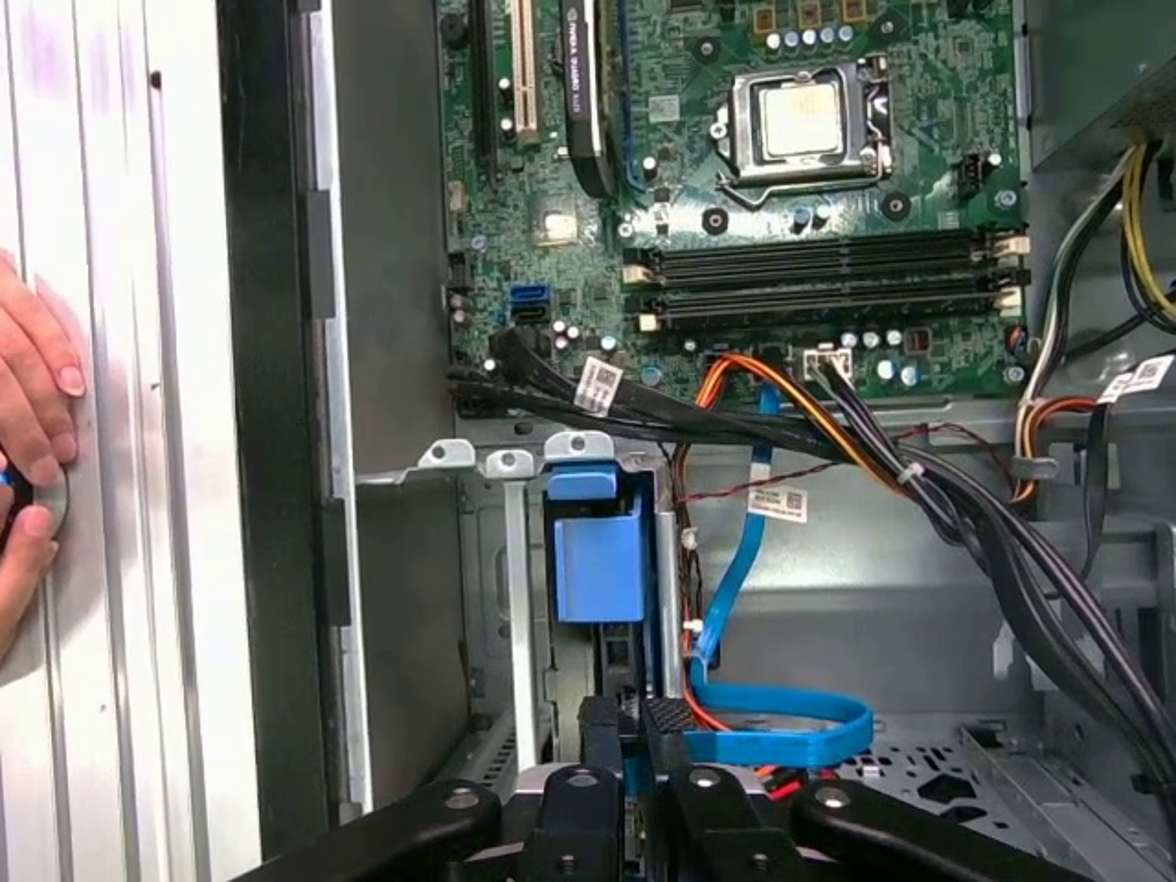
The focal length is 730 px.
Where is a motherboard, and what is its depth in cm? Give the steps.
Pixel: (688, 182)
Edge pixels: (447, 199), (1022, 199)
Size in the image = 1022 - 447 = 575 px
Real size ≈ 24.4 cm
Depth = focal length × real size / size in the image = 730 × 24.4 / 575 = 31.0 cm
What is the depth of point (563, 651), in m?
0.188
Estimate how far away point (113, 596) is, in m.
0.381
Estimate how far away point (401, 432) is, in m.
0.266
